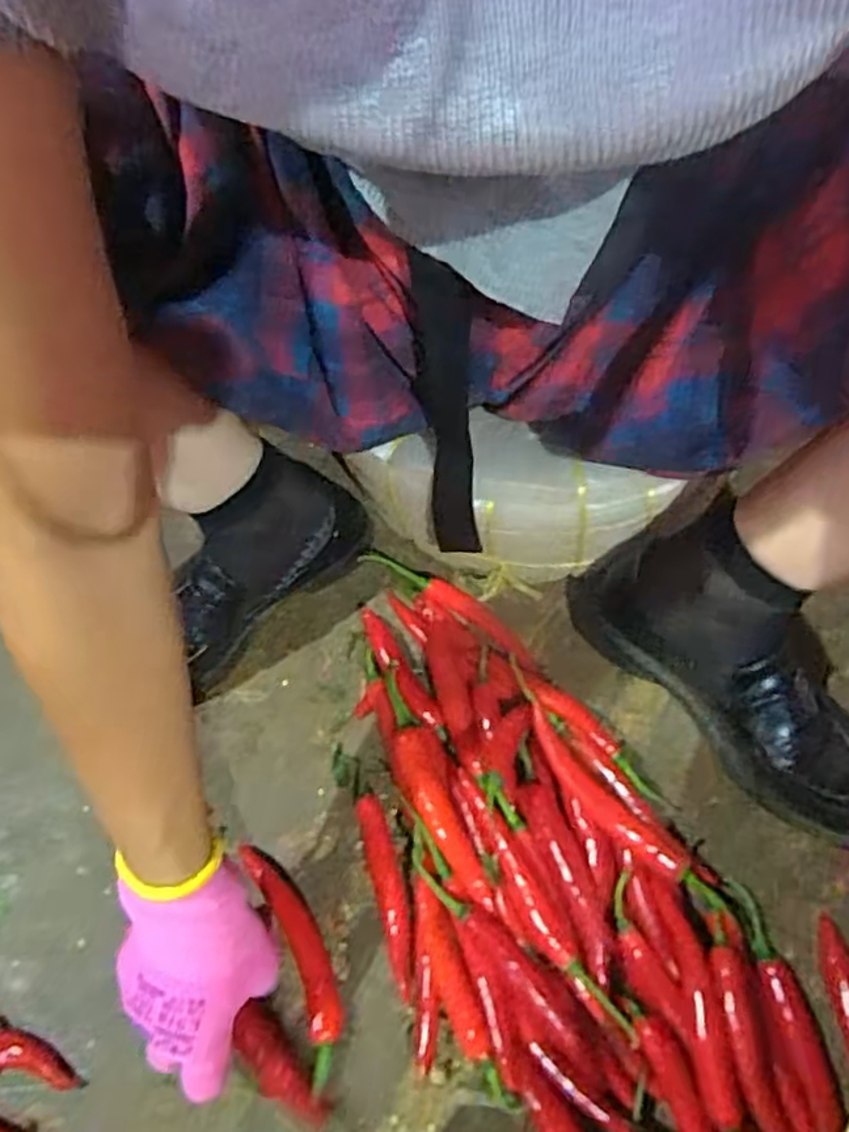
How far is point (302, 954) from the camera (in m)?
0.506
